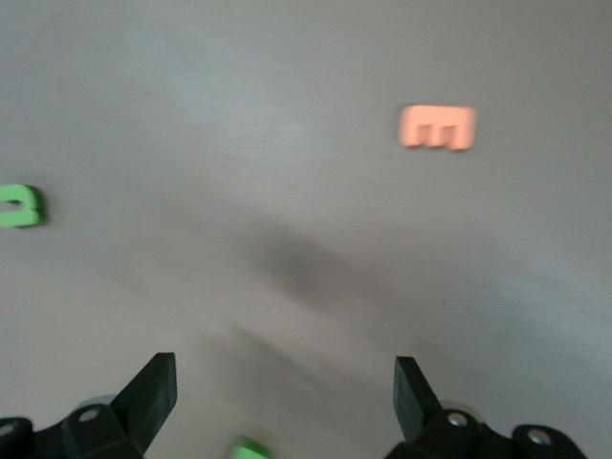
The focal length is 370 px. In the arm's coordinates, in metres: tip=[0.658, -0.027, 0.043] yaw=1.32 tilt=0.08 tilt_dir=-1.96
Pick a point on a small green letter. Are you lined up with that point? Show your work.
Small green letter: pixel (22, 195)
Going straight down, the gripper lands at: (297, 335)
Error right in the picture ≈ -0.159 m
Error up in the picture ≈ 0.083 m
Picture right, in the arm's axes = (cos(yaw), sin(yaw)) = (cos(1.32), sin(1.32)) = (0.248, 0.969)
Picture up, in the arm's axes = (-sin(yaw), cos(yaw)) = (-0.969, 0.248)
Move = error right × picture right + error up × picture up = -0.159 × (0.248, 0.969) + 0.083 × (-0.969, 0.248) = (-0.120, -0.133) m
Target = tip + move = (0.658, -0.027) + (-0.120, -0.133) = (0.538, -0.160) m
Length of the move = √((-0.120)² + (-0.133)²) = 0.179 m
Lined up (within 0.02 m)? 0.179 ≥ 0.02, so no
